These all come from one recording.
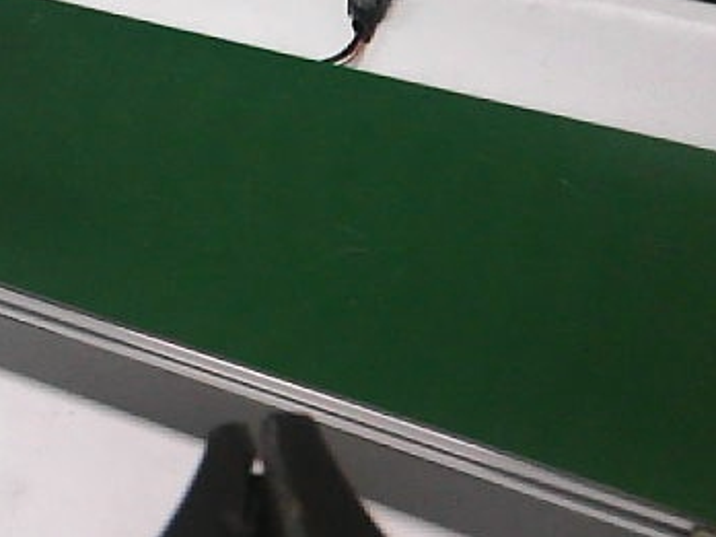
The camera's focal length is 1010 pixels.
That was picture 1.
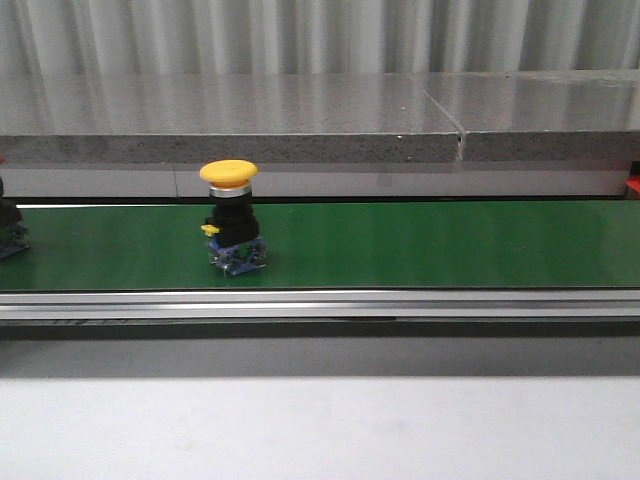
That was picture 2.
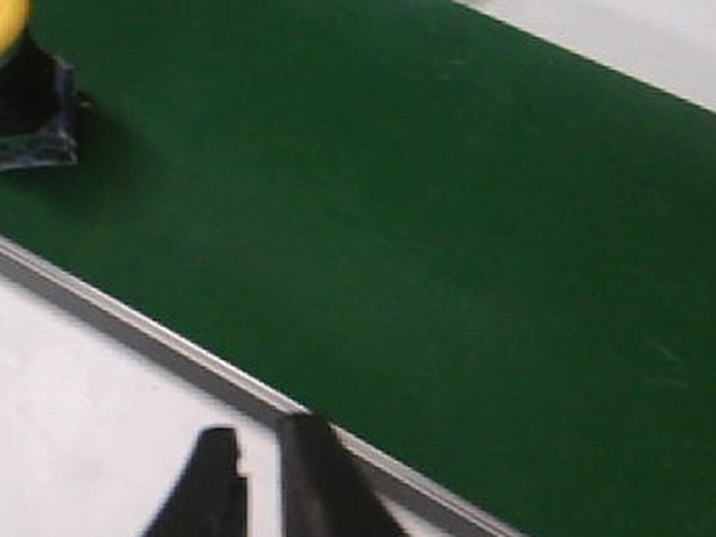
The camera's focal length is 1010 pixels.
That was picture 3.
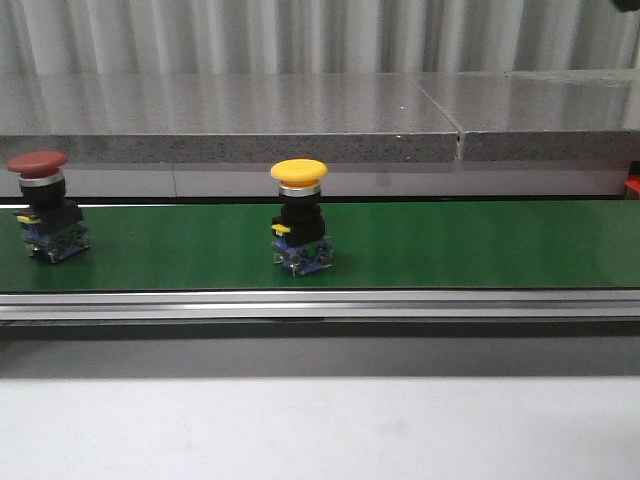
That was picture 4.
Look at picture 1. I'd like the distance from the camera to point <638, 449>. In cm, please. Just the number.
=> 32.3
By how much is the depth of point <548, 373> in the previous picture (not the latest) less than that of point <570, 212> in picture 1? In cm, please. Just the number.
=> 7.2
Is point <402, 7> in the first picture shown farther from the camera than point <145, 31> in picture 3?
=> Yes
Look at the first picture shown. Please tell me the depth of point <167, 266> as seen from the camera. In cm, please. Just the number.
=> 36.2
